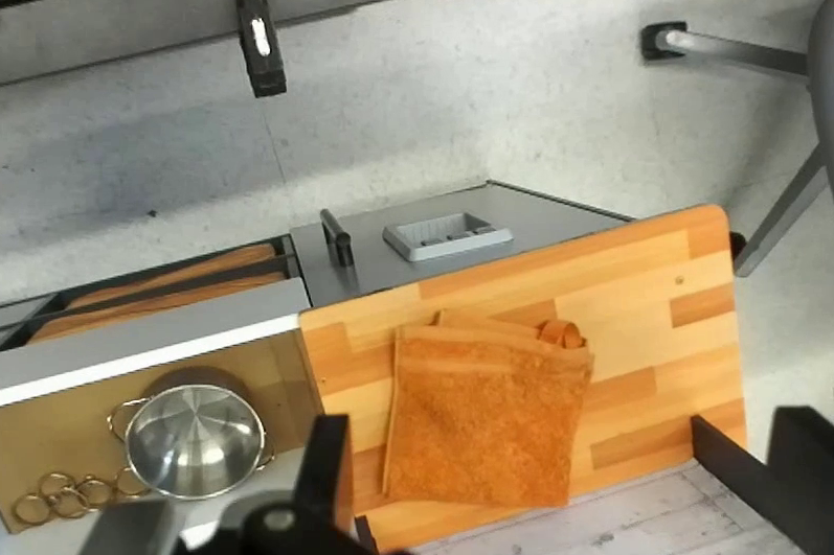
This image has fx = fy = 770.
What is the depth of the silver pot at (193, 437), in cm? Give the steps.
Actual size ≈ 11.6 cm
Edge pixels: (131, 468), (249, 404)
Apparent size = sqrt((249 - 131)^2 + (468 - 404)^2) = 134 px
Distance = focal length * actual size / apparent size = 770 * 11.6 / 134 = 66.7 cm
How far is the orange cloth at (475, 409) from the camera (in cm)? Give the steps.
Actual size ≈ 17.4 cm
Edge pixels: (392, 402), (579, 419)
Apparent size = sqrt((579 - 392)^2 + (419 - 402)^2) = 188 px
Distance = focal length * actual size / apparent size = 770 * 17.4 / 188 = 71.3 cm
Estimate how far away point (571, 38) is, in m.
1.20
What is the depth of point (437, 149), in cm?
120.7
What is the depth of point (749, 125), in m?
1.30
